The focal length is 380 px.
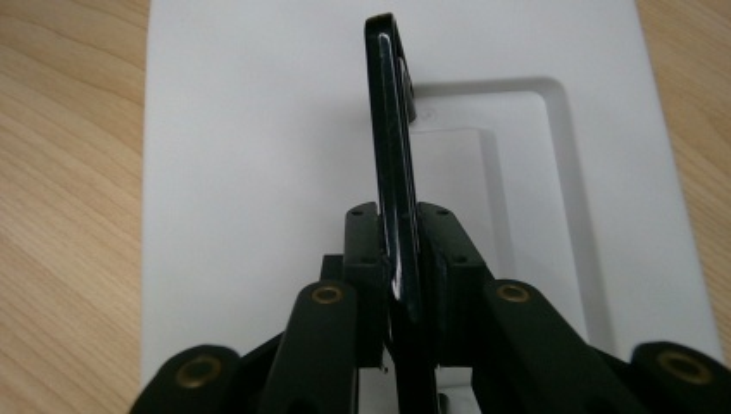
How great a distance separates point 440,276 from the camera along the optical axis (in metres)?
0.075

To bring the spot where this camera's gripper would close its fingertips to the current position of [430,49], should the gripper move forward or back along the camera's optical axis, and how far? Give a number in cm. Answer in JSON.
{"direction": "forward", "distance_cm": 2.0}

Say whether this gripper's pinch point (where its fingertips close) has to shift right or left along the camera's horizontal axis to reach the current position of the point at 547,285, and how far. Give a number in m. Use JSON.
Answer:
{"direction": "right", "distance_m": 0.051}

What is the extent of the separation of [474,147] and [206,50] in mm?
101

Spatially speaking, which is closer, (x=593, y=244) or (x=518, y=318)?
(x=518, y=318)

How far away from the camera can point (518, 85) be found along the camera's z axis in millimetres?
132

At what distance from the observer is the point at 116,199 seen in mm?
142

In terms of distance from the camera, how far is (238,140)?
0.419ft

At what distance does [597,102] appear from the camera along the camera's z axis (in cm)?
12.7

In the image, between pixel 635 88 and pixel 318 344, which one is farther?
pixel 635 88

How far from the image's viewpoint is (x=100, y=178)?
0.143 meters

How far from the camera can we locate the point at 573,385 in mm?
49

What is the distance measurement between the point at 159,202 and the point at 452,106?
0.105 m

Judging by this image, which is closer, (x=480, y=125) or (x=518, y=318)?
(x=518, y=318)

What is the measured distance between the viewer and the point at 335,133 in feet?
0.425

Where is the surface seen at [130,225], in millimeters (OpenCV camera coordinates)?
(-89, 7, 141)

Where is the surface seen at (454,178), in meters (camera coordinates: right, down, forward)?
(0.031, -0.010, 0.129)

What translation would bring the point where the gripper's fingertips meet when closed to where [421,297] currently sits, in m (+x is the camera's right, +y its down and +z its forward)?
(0.003, 0.013, -0.032)

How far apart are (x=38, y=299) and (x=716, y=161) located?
26.5 cm

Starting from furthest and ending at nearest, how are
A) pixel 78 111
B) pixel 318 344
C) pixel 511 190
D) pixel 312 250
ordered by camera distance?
pixel 78 111
pixel 511 190
pixel 312 250
pixel 318 344

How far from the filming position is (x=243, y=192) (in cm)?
12.5

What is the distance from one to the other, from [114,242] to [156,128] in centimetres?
4.8

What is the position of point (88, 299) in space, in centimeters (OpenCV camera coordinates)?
(-10.1, 3.4, 13.6)

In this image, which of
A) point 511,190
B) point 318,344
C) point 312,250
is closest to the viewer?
point 318,344

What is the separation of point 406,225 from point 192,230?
0.076 metres

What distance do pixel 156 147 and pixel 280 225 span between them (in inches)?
1.97

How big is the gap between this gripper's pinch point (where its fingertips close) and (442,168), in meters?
0.032
